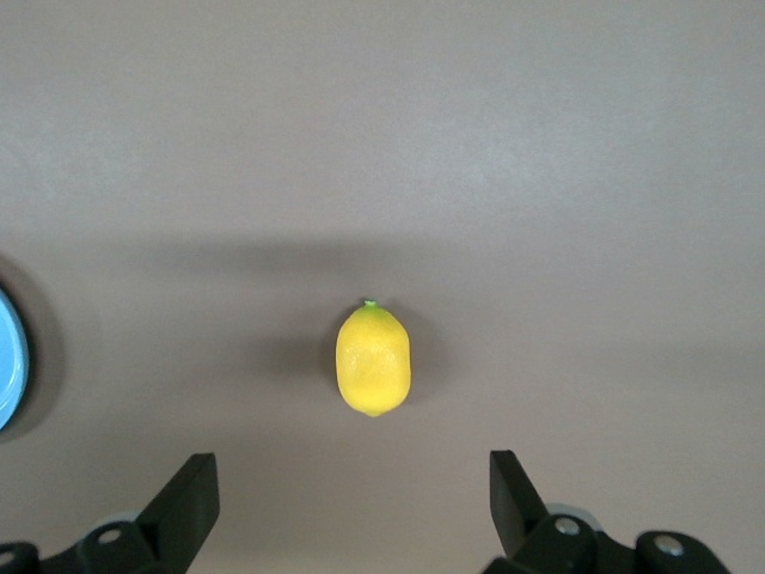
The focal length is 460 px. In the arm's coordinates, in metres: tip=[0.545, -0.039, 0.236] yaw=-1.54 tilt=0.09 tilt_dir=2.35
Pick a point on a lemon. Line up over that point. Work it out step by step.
Lemon: pixel (373, 341)
Spot straight below the gripper: (384, 322)
Gap right in the picture ~ -0.008 m
Gap up in the picture ~ -0.012 m
Picture right, in the arm's axes = (cos(yaw), sin(yaw)) = (cos(-1.54), sin(-1.54)) = (0.031, -1.000)
Picture up, in the arm's axes = (-sin(yaw), cos(yaw)) = (1.000, 0.031)
Move = gap right * picture right + gap up * picture up = -0.008 * (0.031, -1.000) + (-0.012) * (1.000, 0.031) = (-0.012, 0.008) m
Target = tip + move = (0.545, -0.039) + (-0.012, 0.008) = (0.533, -0.031) m
Length of the move = sqrt((-0.012)**2 + 0.008**2) = 0.014 m
Already lined up (within 0.02 m)? 0.014 < 0.02, so yes
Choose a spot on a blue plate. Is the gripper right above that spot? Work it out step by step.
Blue plate: pixel (14, 352)
Spot straight below the gripper: (384, 322)
Gap right in the picture ~ -0.324 m
Gap up in the picture ~ -0.033 m
Picture right, in the arm's axes = (cos(yaw), sin(yaw)) = (cos(-1.54), sin(-1.54)) = (0.031, -1.000)
Picture up, in the arm's axes = (-sin(yaw), cos(yaw)) = (1.000, 0.031)
Move = gap right * picture right + gap up * picture up = -0.324 * (0.031, -1.000) + (-0.033) * (1.000, 0.031) = (-0.043, 0.323) m
Target = tip + move = (0.545, -0.039) + (-0.043, 0.323) = (0.502, 0.284) m
Length of the move = sqrt((-0.043)**2 + 0.323**2) = 0.326 m
Lined up (within 0.02 m)? 0.326 >= 0.02, so no
